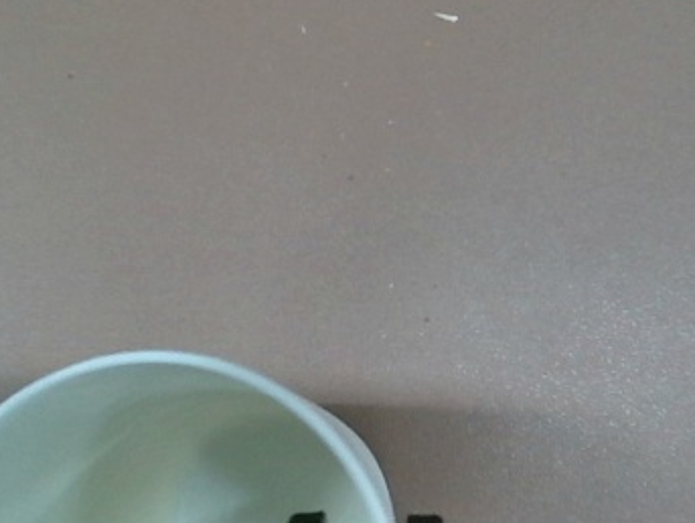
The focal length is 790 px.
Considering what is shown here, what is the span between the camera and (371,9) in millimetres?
214

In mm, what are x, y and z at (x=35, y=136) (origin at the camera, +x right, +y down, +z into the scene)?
(-83, -33, 217)

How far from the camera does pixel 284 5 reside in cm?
21.7

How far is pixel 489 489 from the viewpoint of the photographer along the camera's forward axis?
0.189 meters

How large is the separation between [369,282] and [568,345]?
53mm

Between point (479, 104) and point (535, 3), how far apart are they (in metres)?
0.033

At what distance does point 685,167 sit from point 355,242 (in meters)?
0.088

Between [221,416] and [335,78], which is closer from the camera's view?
[221,416]

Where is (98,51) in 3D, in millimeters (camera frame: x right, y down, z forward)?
(-67, -57, 220)

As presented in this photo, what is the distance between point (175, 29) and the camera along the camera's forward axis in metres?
0.219

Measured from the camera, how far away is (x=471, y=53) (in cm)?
20.9

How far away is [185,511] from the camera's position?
18.7cm

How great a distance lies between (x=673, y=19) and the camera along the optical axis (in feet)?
0.673

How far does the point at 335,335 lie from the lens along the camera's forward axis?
200 mm

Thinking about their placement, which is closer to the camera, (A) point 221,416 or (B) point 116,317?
(A) point 221,416

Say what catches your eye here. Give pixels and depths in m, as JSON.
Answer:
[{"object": "thin wall", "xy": [150, 491], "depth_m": 0.179}]

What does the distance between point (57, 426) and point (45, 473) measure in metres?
0.010
